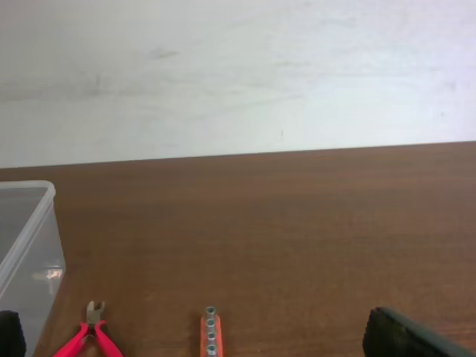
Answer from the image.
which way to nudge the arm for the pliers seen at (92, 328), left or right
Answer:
From what I can see, left.
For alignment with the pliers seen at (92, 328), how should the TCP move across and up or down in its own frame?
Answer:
Move 8.8 centimetres left and 15.9 centimetres down.
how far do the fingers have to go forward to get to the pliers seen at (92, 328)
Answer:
Close to 15.6 centimetres.
